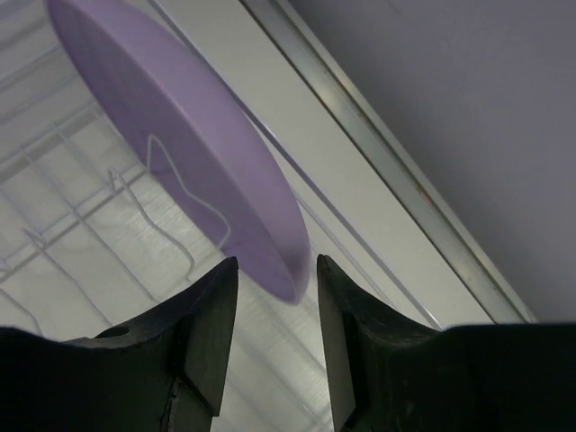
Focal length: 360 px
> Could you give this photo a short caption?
A black gripper reaches toward a purple plate standing in a white wire rack.
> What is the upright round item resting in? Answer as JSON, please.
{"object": "purple plate", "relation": "in", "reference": "white wire rack"}
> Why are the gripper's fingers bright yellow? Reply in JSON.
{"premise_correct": false, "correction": "The gripper's fingers are black, not bright yellow."}
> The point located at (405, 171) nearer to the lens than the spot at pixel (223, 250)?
No
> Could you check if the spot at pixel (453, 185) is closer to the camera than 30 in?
Yes
